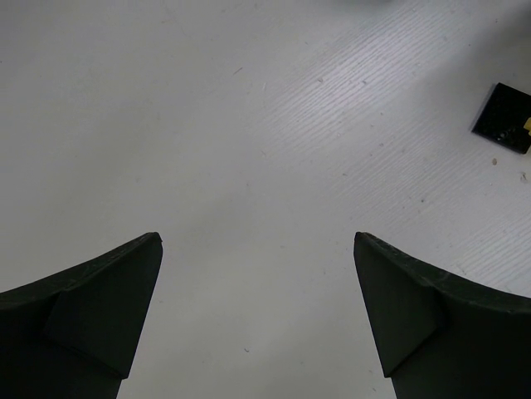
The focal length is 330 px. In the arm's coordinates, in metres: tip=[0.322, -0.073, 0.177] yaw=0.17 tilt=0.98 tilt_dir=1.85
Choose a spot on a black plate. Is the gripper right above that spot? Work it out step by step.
Black plate: at (506, 120)
Spot straight below the gripper: (289, 235)
Error right in the image ~ 0.193 m
Error up in the image ~ 0.100 m
Image right, in the arm's axes = (cos(yaw), sin(yaw)) = (cos(0.17), sin(0.17)) = (0.986, 0.169)
Image up, in the arm's axes = (-sin(yaw), cos(yaw)) = (-0.169, 0.986)
Move = error right * image right + error up * image up = 0.193 * (0.986, 0.169) + 0.100 * (-0.169, 0.986) = (0.173, 0.131) m
Goal = tip + move = (0.322, -0.073) + (0.173, 0.131) = (0.495, 0.058) m
Length of the move = sqrt(0.173**2 + 0.131**2) = 0.217 m
Lined up (within 0.02 m)? 0.217 >= 0.02, so no
